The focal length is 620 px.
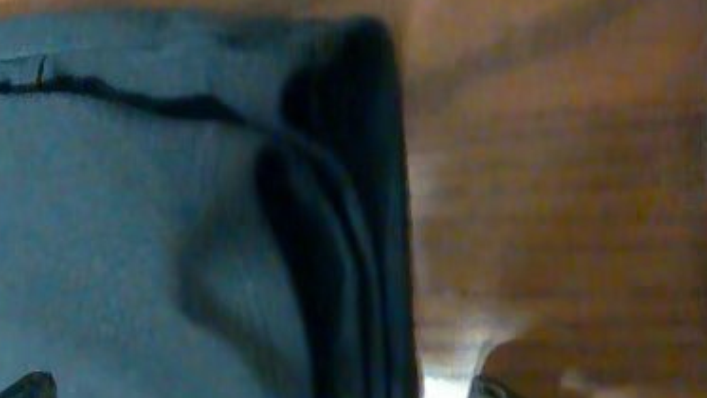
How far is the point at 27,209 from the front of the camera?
0.12m

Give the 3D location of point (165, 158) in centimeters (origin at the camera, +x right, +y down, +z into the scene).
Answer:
(-3.3, -0.7, 10.3)

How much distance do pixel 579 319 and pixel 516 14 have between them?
4.3 centimetres

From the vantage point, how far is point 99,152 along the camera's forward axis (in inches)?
4.27

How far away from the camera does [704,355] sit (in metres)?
0.09

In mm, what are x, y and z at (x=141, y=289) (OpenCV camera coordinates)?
(-40, 17, 111)

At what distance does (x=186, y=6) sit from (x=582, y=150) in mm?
67

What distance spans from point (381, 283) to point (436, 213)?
14 mm

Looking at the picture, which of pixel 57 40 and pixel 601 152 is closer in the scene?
pixel 601 152

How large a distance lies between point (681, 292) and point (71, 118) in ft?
0.33

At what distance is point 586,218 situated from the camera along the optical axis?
0.287ft

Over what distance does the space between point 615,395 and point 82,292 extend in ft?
0.31

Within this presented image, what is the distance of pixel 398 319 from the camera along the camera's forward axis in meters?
0.10

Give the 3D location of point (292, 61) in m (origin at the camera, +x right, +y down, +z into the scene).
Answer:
(-0.009, -0.021, 0.093)

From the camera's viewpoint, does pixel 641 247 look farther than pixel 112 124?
No

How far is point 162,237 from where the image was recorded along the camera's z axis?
10.7 centimetres

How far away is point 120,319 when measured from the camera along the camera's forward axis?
4.52 inches

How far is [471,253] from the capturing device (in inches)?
3.68

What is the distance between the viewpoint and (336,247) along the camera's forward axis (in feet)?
0.32
